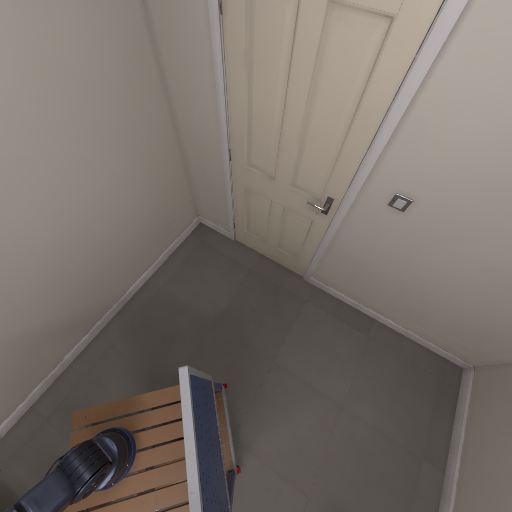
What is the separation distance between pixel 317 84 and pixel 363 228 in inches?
32.20

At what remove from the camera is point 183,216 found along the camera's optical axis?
2.328 m

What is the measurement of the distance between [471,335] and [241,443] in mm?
1771

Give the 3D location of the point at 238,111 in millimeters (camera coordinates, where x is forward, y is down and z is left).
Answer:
(1337, -790, 96)

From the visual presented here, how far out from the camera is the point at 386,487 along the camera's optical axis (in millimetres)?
1645

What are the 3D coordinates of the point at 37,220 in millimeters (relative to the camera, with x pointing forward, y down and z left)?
(1223, -178, 1093)

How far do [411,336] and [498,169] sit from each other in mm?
1609

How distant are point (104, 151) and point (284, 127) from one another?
99.1cm

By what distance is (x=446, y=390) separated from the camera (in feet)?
6.374

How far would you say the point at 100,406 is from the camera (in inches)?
43.28

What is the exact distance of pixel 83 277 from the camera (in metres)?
1.647

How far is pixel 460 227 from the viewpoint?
45.51 inches

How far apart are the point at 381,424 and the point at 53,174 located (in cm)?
260.2

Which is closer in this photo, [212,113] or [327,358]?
[212,113]

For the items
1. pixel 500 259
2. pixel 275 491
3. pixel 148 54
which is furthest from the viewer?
pixel 275 491

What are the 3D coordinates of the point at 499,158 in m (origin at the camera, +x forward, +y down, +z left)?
(0.886, -0.353, -0.882)

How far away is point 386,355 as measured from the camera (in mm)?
2053

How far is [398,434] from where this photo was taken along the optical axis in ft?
5.875

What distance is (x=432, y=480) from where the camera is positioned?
1.672 metres

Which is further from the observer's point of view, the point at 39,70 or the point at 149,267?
the point at 149,267

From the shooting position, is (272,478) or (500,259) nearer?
(500,259)

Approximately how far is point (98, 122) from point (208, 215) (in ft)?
4.201

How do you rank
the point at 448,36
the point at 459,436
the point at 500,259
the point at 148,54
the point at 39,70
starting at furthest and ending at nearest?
the point at 459,436 > the point at 148,54 > the point at 500,259 > the point at 39,70 > the point at 448,36
